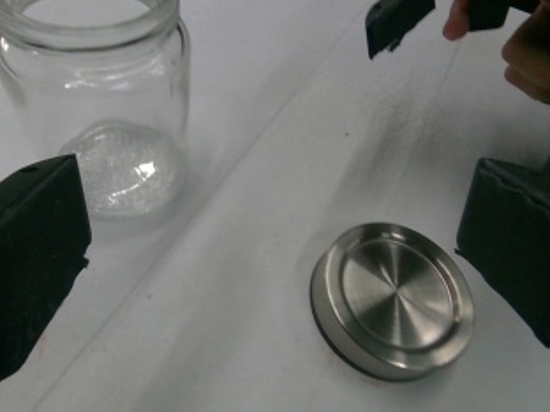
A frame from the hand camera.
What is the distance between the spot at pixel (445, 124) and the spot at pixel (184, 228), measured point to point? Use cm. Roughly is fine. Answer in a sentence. The straight-line distance between the spot at pixel (445, 124) and the spot at pixel (184, 228) is 21 cm.
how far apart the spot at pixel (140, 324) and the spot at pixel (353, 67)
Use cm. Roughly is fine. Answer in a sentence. The direct distance between the spot at pixel (140, 324) and the spot at pixel (353, 67) works out to 25 cm.
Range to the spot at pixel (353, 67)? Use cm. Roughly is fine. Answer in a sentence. From the lens, the spot at pixel (353, 67) is about 31 cm away.
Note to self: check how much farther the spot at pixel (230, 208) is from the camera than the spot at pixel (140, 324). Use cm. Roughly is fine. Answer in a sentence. From the viewpoint, the spot at pixel (230, 208) is farther than the spot at pixel (140, 324) by approximately 4 cm.
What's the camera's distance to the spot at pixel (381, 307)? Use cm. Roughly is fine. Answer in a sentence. The camera depth at the spot at pixel (381, 307) is 17 cm.
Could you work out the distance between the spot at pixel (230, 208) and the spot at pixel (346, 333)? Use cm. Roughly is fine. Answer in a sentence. A string stretched from the spot at pixel (230, 208) to the spot at pixel (346, 333) would measure 9 cm.
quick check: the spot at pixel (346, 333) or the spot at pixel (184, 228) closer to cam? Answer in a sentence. Of the spot at pixel (346, 333) and the spot at pixel (184, 228), the one in front from the camera's view is the spot at pixel (346, 333).
